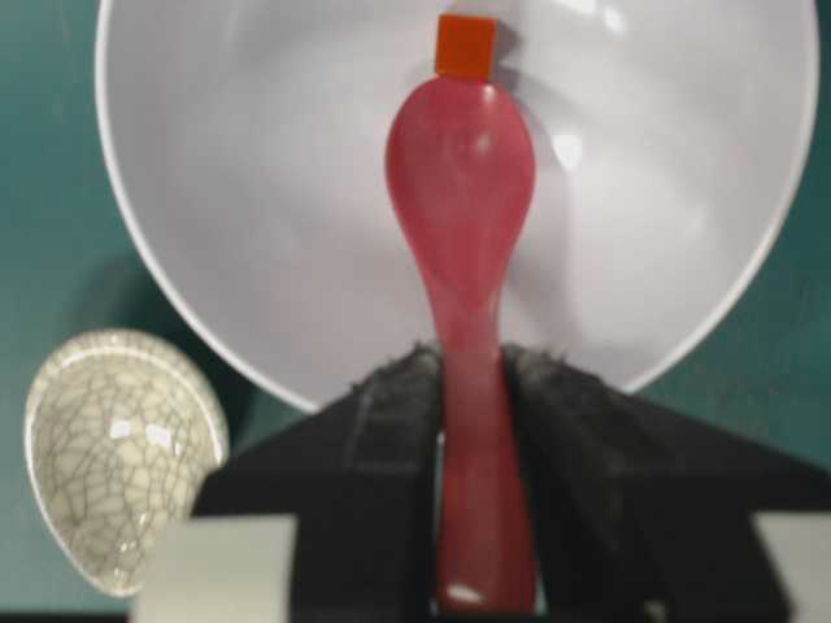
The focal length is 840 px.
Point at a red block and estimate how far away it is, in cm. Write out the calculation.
Position in the image: (466, 44)
Endpoints: (436, 44), (493, 50)
Size in pixels = √((493 - 436)² + (50 - 44)²) = 57 px
True size ≈ 1.4 cm
Depth = focal length × true size / size in pixels = 840 × 1.4 / 57 = 20.6 cm
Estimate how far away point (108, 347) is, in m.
0.246
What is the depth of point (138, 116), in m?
0.192
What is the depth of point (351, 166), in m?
0.233
